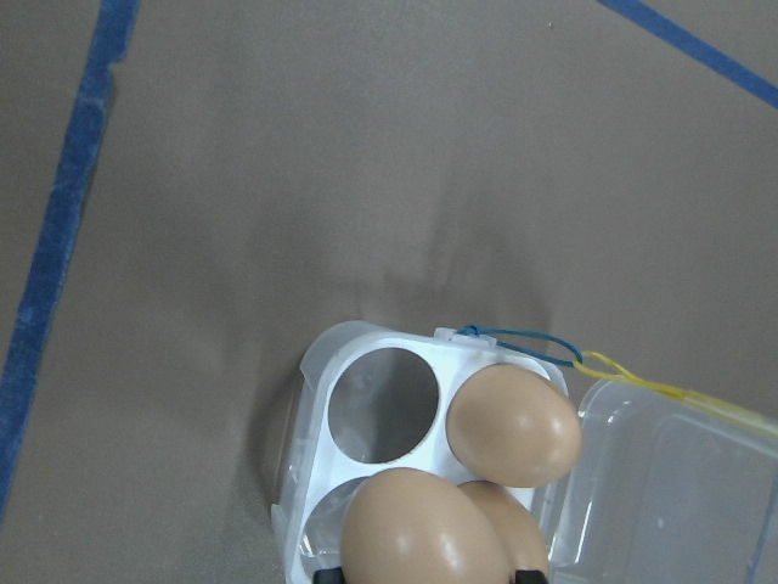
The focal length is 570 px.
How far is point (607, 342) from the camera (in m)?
0.272
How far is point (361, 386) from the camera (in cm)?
22.1
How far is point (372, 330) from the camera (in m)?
0.213
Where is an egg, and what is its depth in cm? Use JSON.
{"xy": [512, 425], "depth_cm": 19.8}
